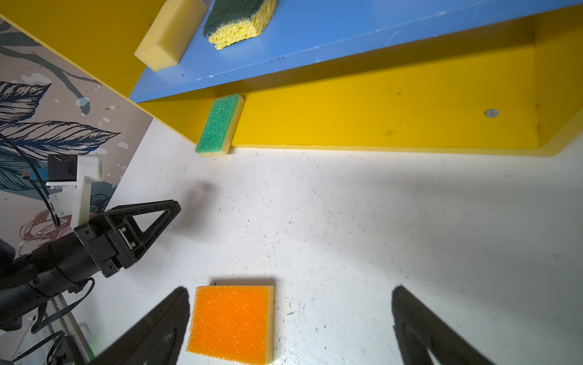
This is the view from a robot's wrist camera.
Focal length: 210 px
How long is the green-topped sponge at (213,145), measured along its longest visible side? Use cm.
approx. 11.9 centimeters
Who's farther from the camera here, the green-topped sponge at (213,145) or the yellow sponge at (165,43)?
the green-topped sponge
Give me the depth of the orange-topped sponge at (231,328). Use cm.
approx. 23.4 centimeters
